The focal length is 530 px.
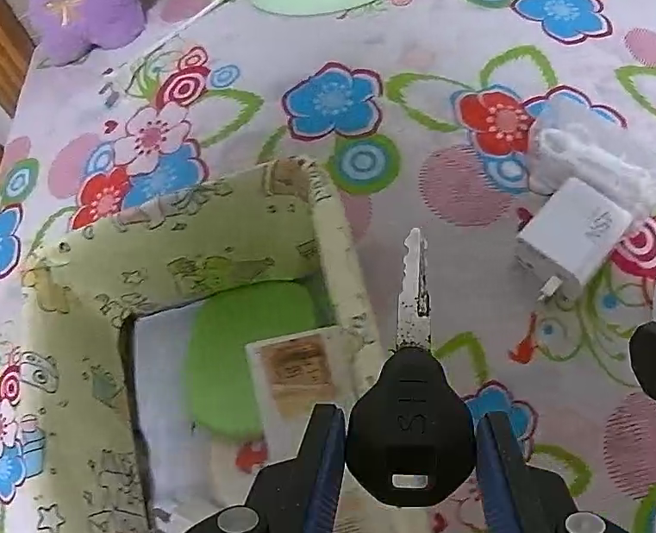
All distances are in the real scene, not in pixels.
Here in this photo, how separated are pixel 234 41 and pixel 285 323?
290 millimetres

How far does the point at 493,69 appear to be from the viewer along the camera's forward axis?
0.368 m

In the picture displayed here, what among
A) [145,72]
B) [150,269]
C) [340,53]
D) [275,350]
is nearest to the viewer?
[275,350]

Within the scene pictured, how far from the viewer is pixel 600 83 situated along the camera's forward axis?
34.4 centimetres

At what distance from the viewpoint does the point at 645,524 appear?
210mm

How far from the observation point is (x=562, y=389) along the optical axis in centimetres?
25.4

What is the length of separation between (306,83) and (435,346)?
0.760 ft

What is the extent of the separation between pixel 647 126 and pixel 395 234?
0.664 feet

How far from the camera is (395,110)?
1.195 feet

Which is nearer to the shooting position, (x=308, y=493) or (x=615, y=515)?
(x=308, y=493)

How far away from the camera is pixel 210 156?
0.378 m

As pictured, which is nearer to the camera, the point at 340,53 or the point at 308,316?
the point at 308,316

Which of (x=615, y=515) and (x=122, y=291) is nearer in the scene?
(x=615, y=515)

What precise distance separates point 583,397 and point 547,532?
0.685 feet

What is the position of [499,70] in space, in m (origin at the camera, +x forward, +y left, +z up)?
(0.367, -0.126, 0.150)

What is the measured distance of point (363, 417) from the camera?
0.119 m

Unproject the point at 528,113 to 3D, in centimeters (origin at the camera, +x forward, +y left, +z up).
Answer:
(33.7, -13.6, 10.8)

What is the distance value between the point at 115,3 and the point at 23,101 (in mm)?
146

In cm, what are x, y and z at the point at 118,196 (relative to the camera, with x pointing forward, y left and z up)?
(38.3, 16.2, 5.4)

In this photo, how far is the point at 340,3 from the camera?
432 millimetres

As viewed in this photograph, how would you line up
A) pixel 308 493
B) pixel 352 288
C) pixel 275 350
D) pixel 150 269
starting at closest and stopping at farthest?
1. pixel 308 493
2. pixel 352 288
3. pixel 275 350
4. pixel 150 269

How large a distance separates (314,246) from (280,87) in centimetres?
18.5

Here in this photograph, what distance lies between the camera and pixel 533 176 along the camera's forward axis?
0.316 metres
